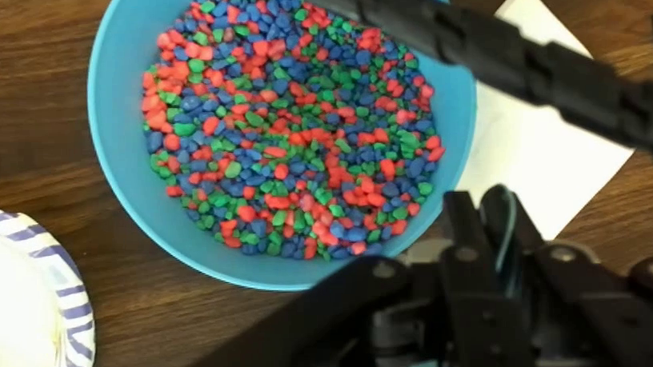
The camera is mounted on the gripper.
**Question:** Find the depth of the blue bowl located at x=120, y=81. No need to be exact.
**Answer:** 0.28 m

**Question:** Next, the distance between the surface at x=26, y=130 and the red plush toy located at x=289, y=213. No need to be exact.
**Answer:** I can't tell, because I don't see any red plush toy.

